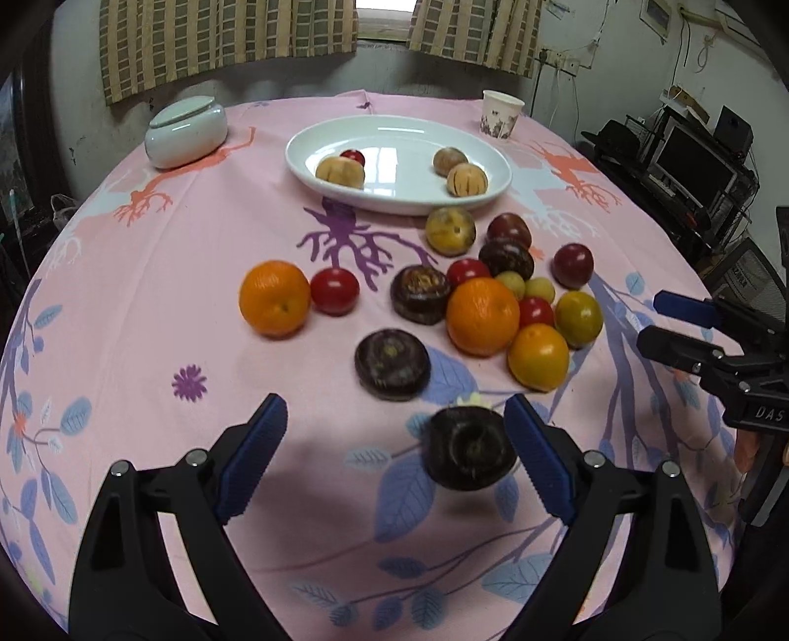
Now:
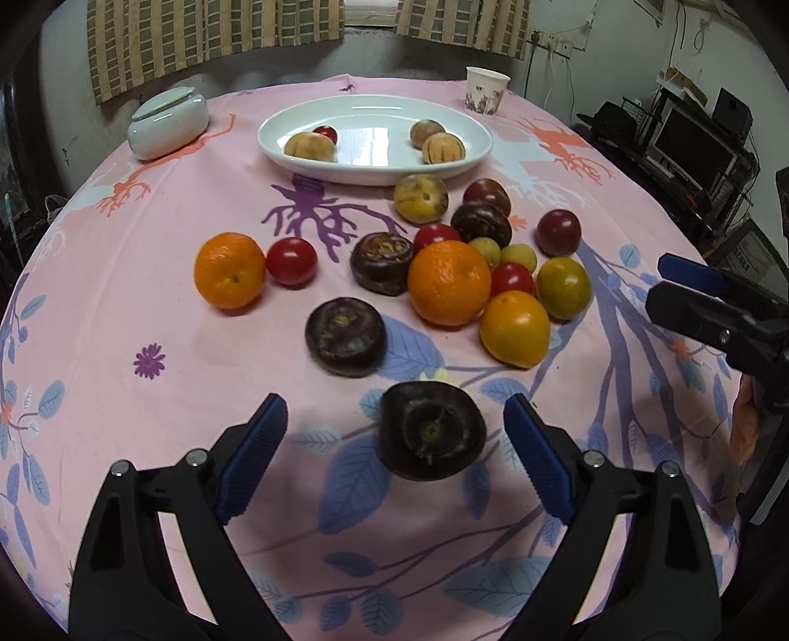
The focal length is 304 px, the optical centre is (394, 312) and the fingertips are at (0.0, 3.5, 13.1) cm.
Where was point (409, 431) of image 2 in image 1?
[455, 450]
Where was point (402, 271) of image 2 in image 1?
[441, 305]
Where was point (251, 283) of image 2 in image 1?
[299, 312]
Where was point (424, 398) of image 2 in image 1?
[468, 421]
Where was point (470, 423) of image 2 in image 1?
[505, 441]
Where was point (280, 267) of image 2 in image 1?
[324, 295]
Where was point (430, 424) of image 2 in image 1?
[473, 443]
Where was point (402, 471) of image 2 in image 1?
[449, 484]
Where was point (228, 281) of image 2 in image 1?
[277, 310]
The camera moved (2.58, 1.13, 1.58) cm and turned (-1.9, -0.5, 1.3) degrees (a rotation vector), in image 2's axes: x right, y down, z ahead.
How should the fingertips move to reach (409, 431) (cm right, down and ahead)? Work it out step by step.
In image 1: (455, 450)
Lens distortion: too large to triangulate
Depth by eye ≈ 11.6 cm
Right of the camera ≈ 0.6 cm
Down from the camera ≈ 4.8 cm
From the fingertips = (right, down, depth) − fingertips = (0.6, 4.8, 11.6) − (0.0, 3.5, 13.1) = (0.6, 1.3, -1.5) cm
Between the fingers? yes
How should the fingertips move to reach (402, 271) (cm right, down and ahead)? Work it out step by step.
In image 1: (441, 305)
Lens distortion: small
With the camera's turn undone = (441, 305) rotated by (1.9, 0.5, -1.3) degrees = (444, 294)
Parallax in x = 444 − 402 = 42 px
Pixels from centre = 444 − 394 = 50 px
Depth = (focal length × move right − pixels from centre × move ahead) ÷ parallax = (304 × 2.58 − 50 × 1.58) ÷ 42 = (784.32 − 79) ÷ 42 = 705.32 ÷ 42 = 16.8 cm
Right of the camera = (x − centre x) × depth ÷ focal length = (402 − 394) × 16.8 ÷ 304 = 0.4 cm
Down from the camera = (y − centre y) × depth ÷ focal length = (271 − 312) × 16.8 ÷ 304 = -2.3 cm
From the fingertips = (right, down, depth) − fingertips = (0.4, -2.3, 16.8) − (0.0, 3.5, 13.1) = (0.4, -5.8, 3.7) cm
Between the fingers? no
